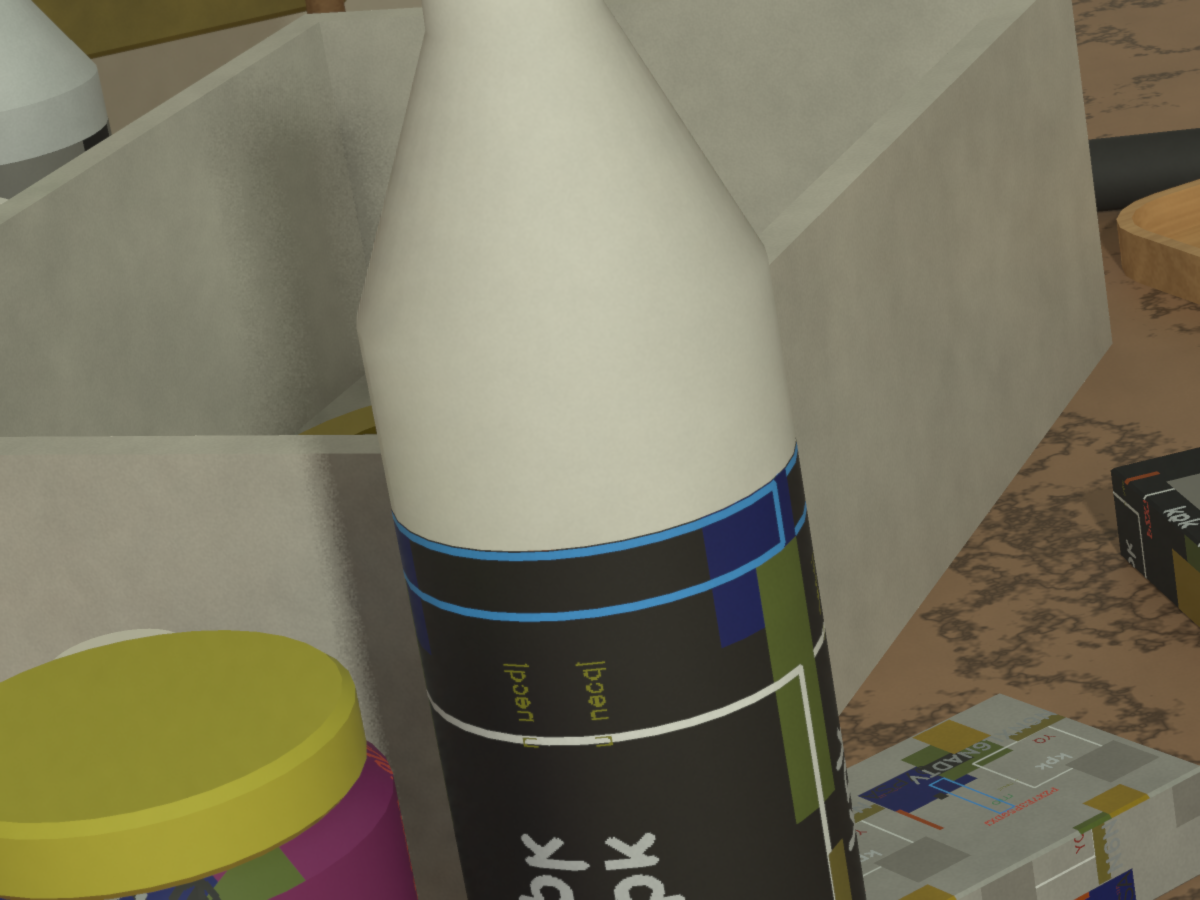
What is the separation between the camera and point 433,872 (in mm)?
834

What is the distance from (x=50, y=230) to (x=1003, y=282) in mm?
271

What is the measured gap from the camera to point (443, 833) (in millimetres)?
828

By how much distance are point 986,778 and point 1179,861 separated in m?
0.046

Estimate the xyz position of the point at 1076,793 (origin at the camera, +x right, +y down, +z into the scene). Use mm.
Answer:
(104, 75, 800)

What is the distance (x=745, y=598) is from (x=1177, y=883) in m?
0.191

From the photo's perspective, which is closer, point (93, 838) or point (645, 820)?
point (93, 838)

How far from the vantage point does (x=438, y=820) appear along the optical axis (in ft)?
2.715

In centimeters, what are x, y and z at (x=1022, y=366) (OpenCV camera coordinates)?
(12.2, -2.4, 105.4)

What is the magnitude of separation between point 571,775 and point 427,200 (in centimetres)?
10.7

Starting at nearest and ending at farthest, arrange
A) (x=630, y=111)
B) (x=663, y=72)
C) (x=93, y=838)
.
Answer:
(x=93, y=838) < (x=630, y=111) < (x=663, y=72)

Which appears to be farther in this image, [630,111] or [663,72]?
[663,72]

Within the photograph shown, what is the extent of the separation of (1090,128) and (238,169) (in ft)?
1.202

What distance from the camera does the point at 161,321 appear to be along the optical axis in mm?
1099

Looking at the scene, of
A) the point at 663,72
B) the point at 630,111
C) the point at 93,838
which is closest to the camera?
the point at 93,838

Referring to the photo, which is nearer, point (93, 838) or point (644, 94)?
point (93, 838)

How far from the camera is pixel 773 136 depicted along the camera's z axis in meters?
1.142

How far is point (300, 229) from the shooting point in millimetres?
1177

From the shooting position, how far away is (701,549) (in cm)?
64.9

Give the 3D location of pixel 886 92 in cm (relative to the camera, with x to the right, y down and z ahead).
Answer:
(8.8, -11.0, 112.2)

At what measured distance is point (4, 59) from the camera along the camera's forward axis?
3.797 ft

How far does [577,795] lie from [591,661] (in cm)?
2.7

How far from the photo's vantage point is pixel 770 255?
881 mm
